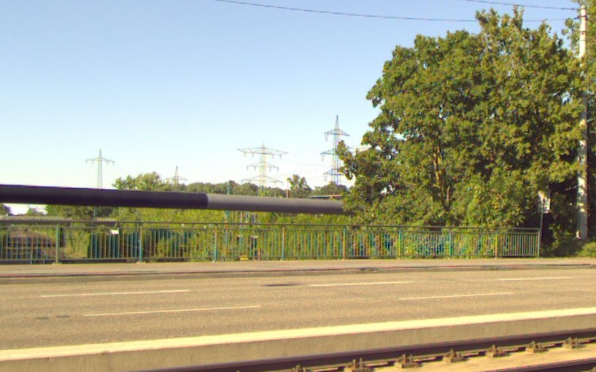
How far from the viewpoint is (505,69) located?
35.6m

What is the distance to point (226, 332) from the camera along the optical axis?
8901 mm

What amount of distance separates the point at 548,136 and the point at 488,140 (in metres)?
3.36

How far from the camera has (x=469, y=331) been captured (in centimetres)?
983

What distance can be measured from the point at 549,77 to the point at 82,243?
22053mm

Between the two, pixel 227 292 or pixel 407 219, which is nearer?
pixel 227 292

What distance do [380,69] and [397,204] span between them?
726 centimetres

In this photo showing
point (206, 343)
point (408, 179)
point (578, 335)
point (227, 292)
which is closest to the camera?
point (206, 343)

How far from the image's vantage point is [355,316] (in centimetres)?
1101

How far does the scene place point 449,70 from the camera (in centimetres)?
3504

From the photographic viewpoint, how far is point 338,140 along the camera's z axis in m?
39.0

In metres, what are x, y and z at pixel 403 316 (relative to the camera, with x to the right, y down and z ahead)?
(1.63, 1.92, 10.97)

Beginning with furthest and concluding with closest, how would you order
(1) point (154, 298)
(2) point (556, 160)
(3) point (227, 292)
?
(2) point (556, 160) → (3) point (227, 292) → (1) point (154, 298)

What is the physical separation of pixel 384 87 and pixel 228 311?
2685 cm

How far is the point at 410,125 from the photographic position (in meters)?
34.5

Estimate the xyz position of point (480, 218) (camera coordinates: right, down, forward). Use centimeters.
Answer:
(763, 132, 2974)

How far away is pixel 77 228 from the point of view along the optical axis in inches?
821

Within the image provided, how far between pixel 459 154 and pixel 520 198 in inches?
128

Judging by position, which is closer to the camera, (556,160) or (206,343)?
(206,343)

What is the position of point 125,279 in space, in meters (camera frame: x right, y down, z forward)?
(-4.18, 2.18, 17.44)

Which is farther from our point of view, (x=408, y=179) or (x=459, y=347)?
(x=408, y=179)

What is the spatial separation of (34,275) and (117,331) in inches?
335

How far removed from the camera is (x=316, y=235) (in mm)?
62417
